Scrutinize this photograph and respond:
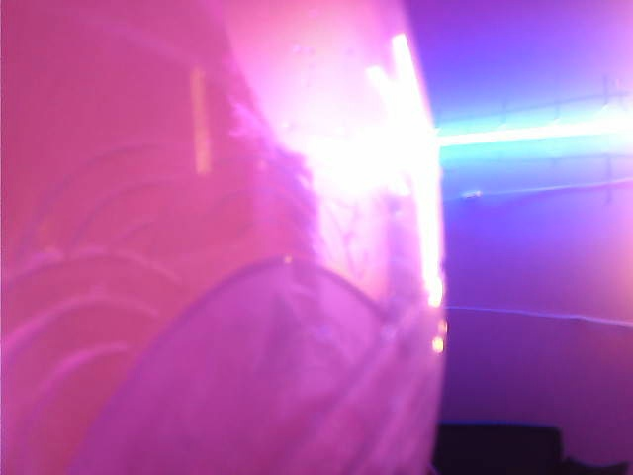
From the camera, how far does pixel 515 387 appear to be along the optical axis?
1.61 m

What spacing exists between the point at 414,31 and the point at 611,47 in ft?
2.19

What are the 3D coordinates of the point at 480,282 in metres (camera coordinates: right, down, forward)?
(0.581, 0.171, 1.658)

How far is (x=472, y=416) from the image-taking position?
65.55 inches

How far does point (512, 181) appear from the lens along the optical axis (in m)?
1.61

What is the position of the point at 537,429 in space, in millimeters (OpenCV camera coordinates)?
(608, 548, 1277)

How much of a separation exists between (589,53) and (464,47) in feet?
1.34

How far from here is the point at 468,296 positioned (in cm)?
167.4

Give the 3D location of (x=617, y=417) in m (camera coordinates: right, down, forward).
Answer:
(0.976, 0.598, 1.485)

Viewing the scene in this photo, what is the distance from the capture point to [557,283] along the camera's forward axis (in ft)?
5.11

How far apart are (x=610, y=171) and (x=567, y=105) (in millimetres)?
262

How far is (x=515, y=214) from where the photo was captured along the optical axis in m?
1.61

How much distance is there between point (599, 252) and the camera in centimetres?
150.7

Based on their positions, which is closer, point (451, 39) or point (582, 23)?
point (582, 23)

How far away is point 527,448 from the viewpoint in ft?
4.21

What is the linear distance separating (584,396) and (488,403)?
312 mm

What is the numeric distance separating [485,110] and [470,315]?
75.0 cm

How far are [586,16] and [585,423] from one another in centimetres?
135.2

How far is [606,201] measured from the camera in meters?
1.50

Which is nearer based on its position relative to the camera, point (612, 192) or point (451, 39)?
point (612, 192)
